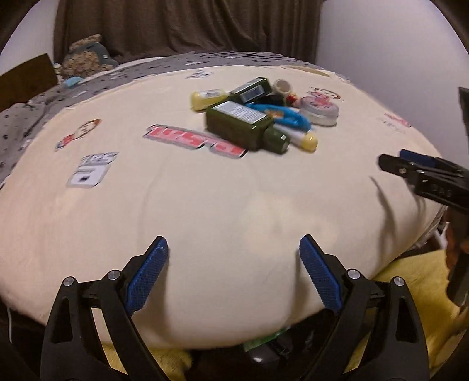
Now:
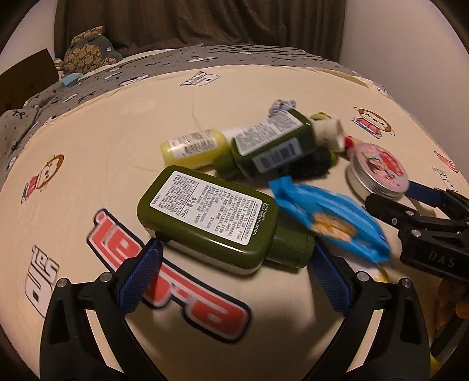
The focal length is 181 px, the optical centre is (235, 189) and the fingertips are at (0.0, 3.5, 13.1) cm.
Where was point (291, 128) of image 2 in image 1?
[258, 81]
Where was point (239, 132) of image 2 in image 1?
[232, 91]
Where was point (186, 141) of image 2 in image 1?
[207, 92]
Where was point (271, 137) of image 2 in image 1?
[248, 86]
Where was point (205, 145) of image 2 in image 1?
[215, 94]
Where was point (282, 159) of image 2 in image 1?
[255, 95]
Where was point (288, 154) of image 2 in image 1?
[257, 93]
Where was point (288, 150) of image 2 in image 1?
[257, 90]
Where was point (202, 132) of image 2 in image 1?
[213, 89]
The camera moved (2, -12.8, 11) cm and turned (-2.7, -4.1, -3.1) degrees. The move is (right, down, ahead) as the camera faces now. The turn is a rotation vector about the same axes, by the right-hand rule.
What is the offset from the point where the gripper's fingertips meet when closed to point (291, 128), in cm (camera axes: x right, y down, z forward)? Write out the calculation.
Match in image 1: (258, 81)
Lens distortion: too large to triangulate
Depth by eye: about 11.6 cm
Right of the camera: about 3.9 cm
Down from the camera: about -4.2 cm
From the fingertips = (right, down, depth) - fingertips = (3.9, -4.2, 11.6) - (0.0, 3.5, 13.1) = (3.9, -7.7, -1.5) cm
Would the fingertips close on that exact spot? no
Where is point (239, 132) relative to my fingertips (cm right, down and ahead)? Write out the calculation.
Match in image 1: (232, 91)
Lens distortion: too large to triangulate
Depth by eye: about 15.7 cm
Right of the camera = (x - centre x) * depth / focal length = (239 - 235) * 15.7 / 181 = 0.3 cm
Down from the camera = (y - centre y) * depth / focal length = (132 - 189) * 15.7 / 181 = -4.9 cm
From the fingertips = (right, down, depth) - fingertips = (0.3, -4.9, 15.7) - (0.0, 3.5, 13.1) = (0.3, -8.4, 2.6) cm
Would the fingertips close on that exact spot? no
